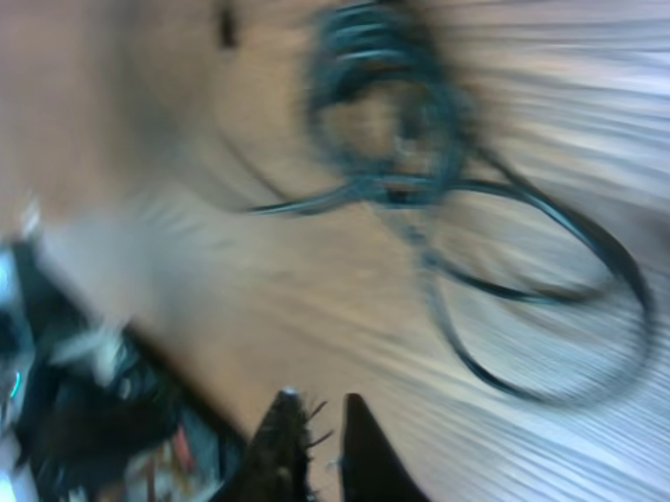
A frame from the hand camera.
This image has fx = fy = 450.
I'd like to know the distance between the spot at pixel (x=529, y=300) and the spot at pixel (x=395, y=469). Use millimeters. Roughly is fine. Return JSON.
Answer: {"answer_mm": 170}
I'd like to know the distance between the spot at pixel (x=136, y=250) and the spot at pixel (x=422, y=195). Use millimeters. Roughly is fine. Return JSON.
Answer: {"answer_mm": 402}
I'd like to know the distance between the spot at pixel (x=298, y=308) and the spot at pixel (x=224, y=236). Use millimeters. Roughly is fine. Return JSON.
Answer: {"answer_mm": 98}
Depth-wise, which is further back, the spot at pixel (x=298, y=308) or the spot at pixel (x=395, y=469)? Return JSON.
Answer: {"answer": "spot at pixel (x=298, y=308)"}
